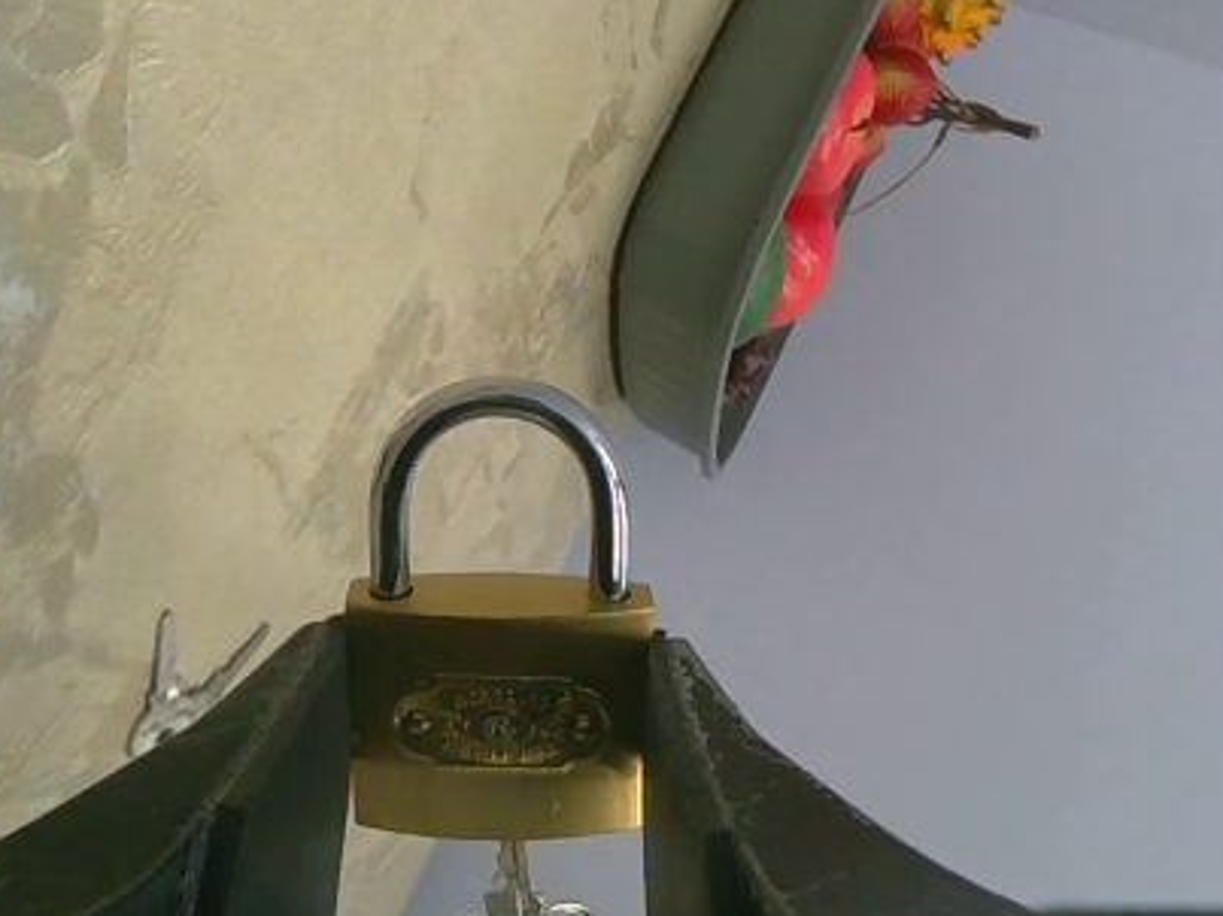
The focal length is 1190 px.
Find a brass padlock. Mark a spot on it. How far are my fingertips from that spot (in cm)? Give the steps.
Where the fingertips would meet: at (494, 663), depth ≈ 14.8 cm
Brass padlock: at (496, 683), depth ≈ 14.1 cm
Forward = object depth - fingertip depth = 14.1 - 14.8 = -0.7 cm
Right of the fingertips ≈ 0.1 cm
Down from the fingertips ≈ 0.1 cm
Total distance = sqrt(forward^2 + right^2 + down^2) = sqrt((-0.7)^2 + 0.1^2 + 0.1^2) = 0.7 cm
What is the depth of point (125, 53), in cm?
18.8
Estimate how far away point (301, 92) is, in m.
0.239
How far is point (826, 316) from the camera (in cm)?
76.2
